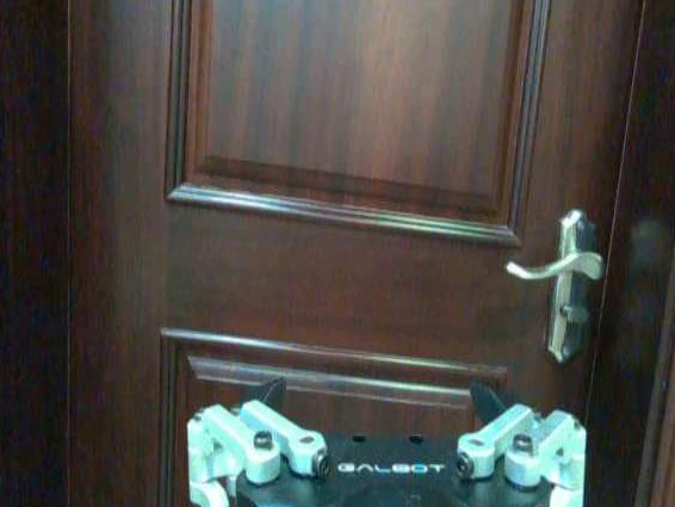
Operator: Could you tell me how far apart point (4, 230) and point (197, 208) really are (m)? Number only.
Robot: 0.175
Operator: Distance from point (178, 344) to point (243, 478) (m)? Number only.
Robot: 0.394
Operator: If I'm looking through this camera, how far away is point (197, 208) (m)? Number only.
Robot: 0.472
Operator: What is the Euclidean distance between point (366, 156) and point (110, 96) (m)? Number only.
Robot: 0.298
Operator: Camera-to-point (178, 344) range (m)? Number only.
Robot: 0.487
